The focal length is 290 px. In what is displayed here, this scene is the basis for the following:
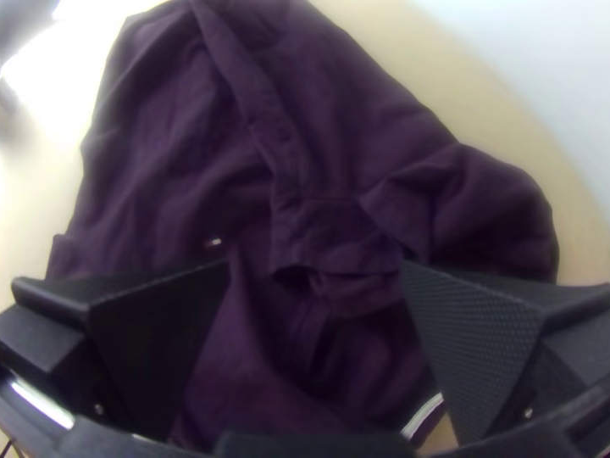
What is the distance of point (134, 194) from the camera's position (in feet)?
0.613

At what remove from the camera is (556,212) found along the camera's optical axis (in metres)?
0.237

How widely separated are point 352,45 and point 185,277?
32.2 cm

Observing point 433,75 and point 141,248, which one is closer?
point 141,248

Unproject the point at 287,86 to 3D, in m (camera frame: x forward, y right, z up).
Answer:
(0.248, -0.017, 0.132)

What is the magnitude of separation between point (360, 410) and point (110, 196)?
0.239 meters

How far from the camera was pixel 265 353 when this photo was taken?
0.566 ft

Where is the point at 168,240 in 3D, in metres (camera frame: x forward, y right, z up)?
(0.183, -0.093, -0.010)

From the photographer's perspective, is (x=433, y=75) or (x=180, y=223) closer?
(x=180, y=223)

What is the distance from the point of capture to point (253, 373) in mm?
168

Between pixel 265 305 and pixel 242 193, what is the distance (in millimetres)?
80

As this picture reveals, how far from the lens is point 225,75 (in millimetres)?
239

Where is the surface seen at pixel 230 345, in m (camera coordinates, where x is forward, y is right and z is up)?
(0.175, -0.049, -0.076)

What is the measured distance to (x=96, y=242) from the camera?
0.556ft

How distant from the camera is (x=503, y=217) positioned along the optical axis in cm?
16.7

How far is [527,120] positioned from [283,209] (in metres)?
0.342

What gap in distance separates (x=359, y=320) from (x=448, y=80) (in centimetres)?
29.2

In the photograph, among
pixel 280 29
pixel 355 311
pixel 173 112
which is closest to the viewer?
pixel 355 311

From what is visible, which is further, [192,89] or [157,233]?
[192,89]

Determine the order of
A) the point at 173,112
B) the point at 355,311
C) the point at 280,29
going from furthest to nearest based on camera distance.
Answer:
the point at 280,29
the point at 173,112
the point at 355,311

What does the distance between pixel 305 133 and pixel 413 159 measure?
3.69 inches

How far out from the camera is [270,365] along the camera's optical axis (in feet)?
0.558

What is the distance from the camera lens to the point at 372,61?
279 millimetres
